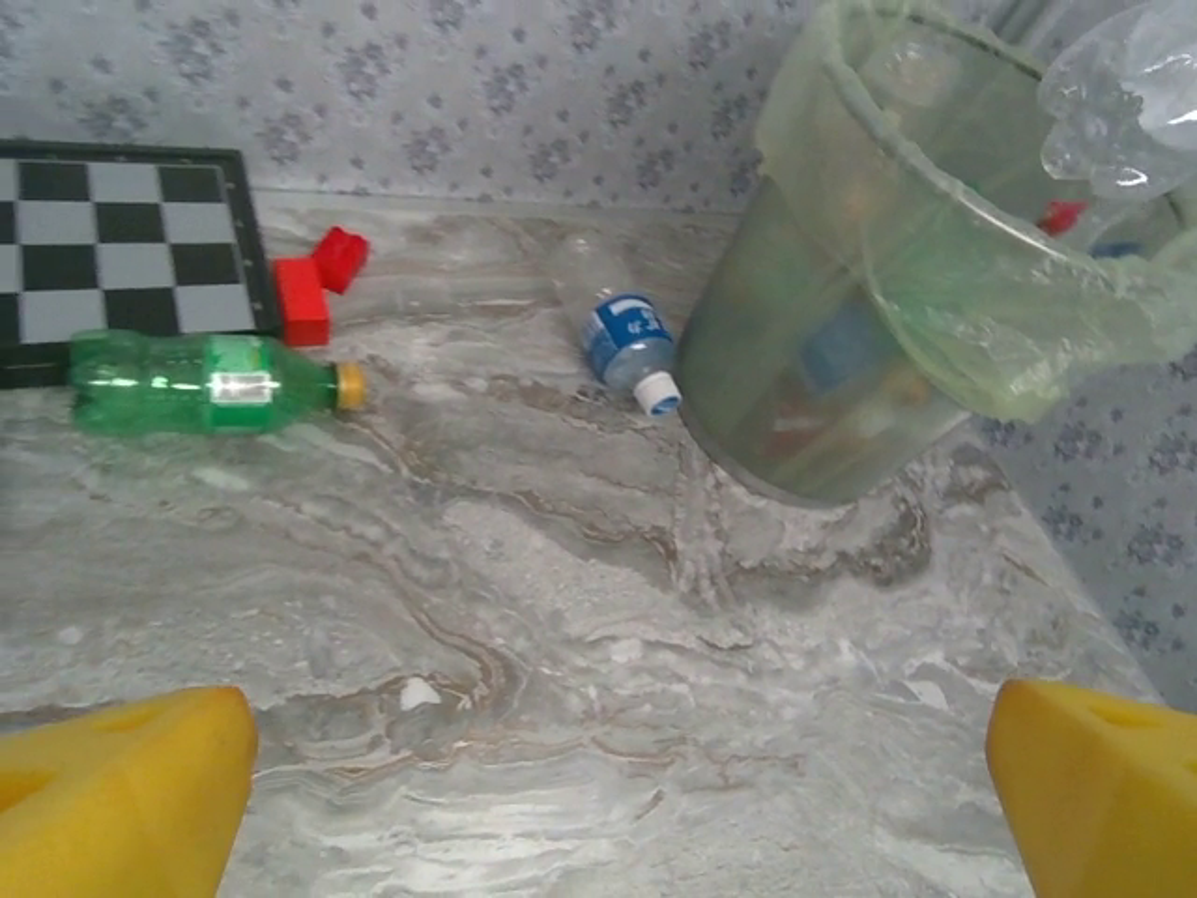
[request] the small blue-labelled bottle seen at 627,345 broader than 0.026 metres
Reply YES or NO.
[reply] YES
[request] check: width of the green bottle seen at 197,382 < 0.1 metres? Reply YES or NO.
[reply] YES
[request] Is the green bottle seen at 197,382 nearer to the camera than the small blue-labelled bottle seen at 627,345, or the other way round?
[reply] green bottle
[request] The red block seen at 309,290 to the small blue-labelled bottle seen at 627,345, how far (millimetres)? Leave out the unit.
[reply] 230
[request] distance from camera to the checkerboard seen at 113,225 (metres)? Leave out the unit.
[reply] 0.476
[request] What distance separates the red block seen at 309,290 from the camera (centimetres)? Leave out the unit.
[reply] 51.3
